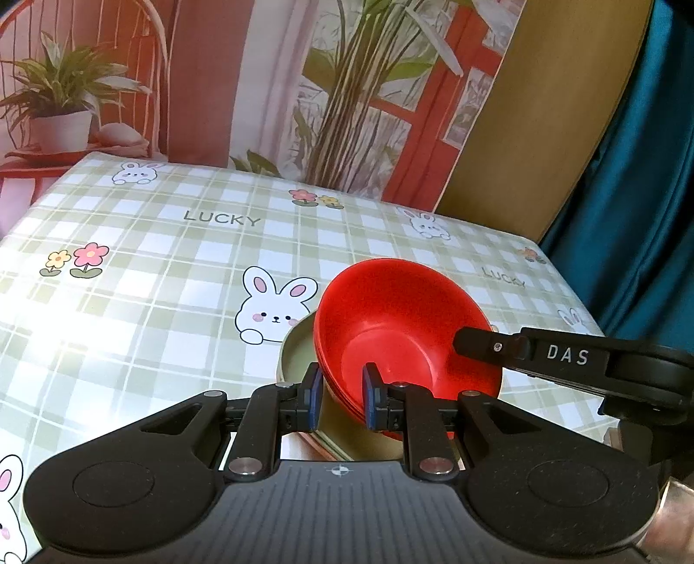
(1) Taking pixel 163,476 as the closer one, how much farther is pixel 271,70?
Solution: 33.0 centimeters.
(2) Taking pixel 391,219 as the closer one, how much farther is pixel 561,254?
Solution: 14.4 centimeters.
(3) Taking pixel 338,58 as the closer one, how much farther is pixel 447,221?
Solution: 16.9 centimeters.
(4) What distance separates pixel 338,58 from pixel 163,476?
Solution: 48.6 centimeters.
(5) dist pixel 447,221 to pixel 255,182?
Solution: 32.8 centimeters.
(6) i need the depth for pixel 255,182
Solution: 43.6 centimeters.
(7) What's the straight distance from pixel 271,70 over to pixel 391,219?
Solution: 28.2 centimeters.
